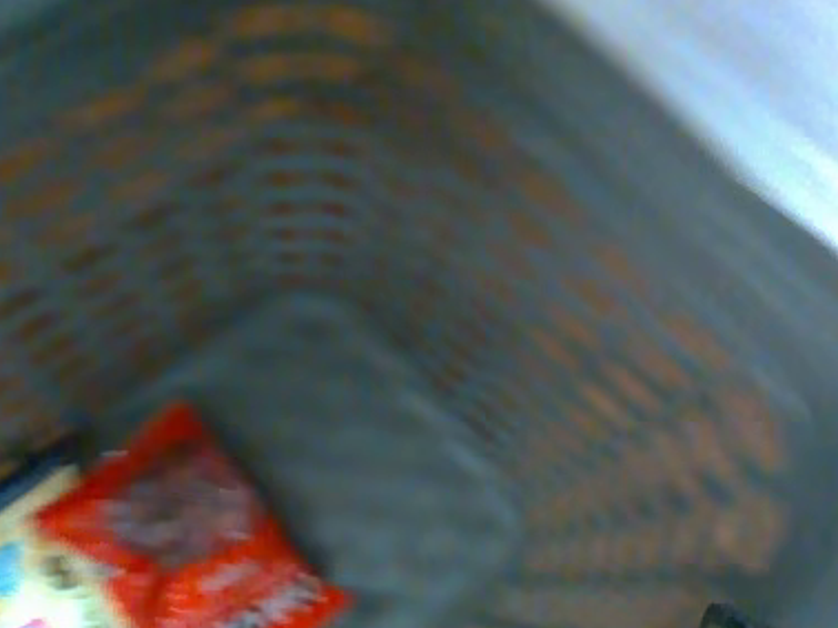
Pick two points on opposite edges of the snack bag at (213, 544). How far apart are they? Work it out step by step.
True span ≈ 9.9 cm
Edge pixels: (126, 616), (263, 504)
Span in the image = √((263 - 126)² + (616 - 504)²) = 177 px
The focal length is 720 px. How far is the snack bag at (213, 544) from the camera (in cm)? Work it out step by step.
Depth = focal length × true span / span in the image = 720 × 9.9 / 177 = 40.3 cm
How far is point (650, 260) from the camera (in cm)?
24.5
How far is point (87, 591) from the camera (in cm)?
39.4
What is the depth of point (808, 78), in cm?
39.0
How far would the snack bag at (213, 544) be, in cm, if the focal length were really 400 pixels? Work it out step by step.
Depth = focal length × true span / span in the image = 400 × 9.9 / 177 = 22.4 cm
